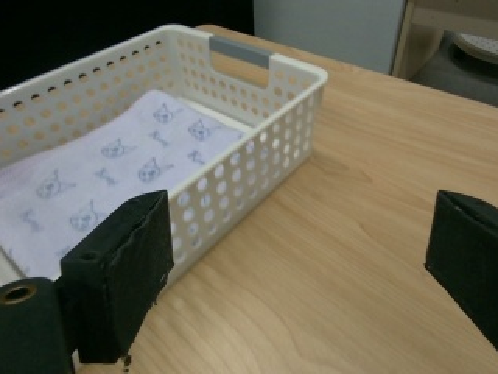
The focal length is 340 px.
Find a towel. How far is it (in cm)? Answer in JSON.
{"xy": [47, 198], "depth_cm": 26.7}
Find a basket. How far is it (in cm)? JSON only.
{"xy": [28, 119], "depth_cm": 29.6}
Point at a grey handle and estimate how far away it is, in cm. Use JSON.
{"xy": [252, 55], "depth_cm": 31.3}
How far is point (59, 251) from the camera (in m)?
0.238
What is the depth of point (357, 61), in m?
1.415
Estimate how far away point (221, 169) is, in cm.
21.5
